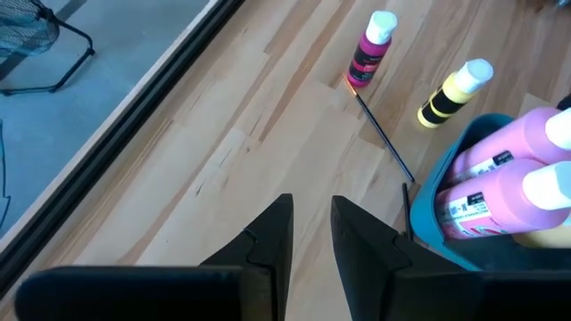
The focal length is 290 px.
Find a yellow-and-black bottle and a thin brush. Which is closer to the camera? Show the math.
Yellow-and-black bottle: at (455, 94), depth ≈ 29.5 cm
Thin brush: at (384, 138), depth ≈ 35.5 cm
Comparison: 29.5 < 35.5
Closer: yellow-and-black bottle
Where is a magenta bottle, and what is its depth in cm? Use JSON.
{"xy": [370, 49], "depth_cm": 31.5}
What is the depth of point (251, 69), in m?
0.384
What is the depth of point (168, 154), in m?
0.343
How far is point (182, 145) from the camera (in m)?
0.347
